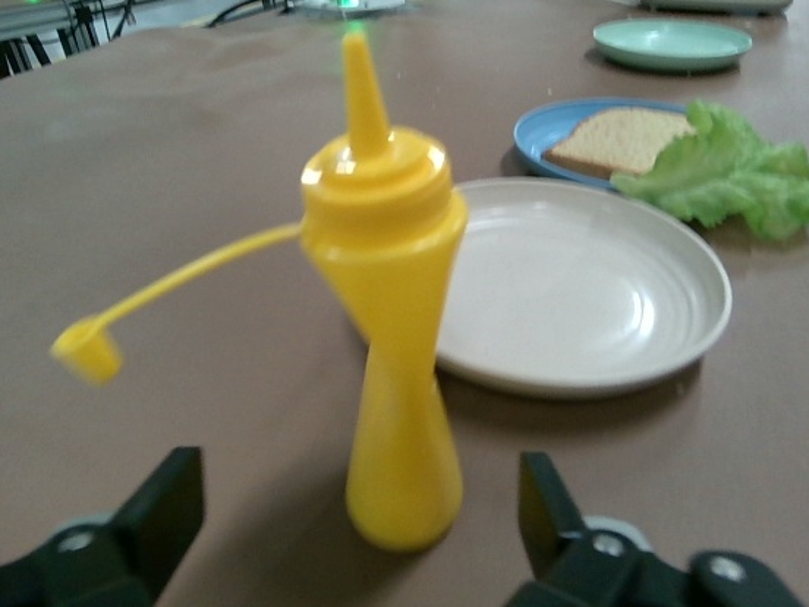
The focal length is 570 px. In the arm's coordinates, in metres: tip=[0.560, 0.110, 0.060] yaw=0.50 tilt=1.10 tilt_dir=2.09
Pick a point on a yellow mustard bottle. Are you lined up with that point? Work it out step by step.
Yellow mustard bottle: pixel (386, 345)
Going straight down, the gripper lands at: (380, 581)
Offset right in the image ≈ 0.008 m
Offset up in the image ≈ 0.014 m
Image right, in the arm's axes = (cos(yaw), sin(yaw)) = (cos(0.50), sin(0.50)) = (0.878, 0.479)
Image up, in the arm's axes = (-sin(yaw), cos(yaw)) = (-0.479, 0.878)
Move = offset right × image right + offset up × image up = 0.008 × (0.878, 0.479) + 0.014 × (-0.479, 0.878) = (0.000, 0.016) m
New position = tip + move = (0.560, 0.110) + (0.000, 0.016) = (0.560, 0.126) m
Distance to move = √(0.000² + 0.016²) = 0.016 m
Lined up (within 0.02 m)? 0.016 < 0.02, so yes
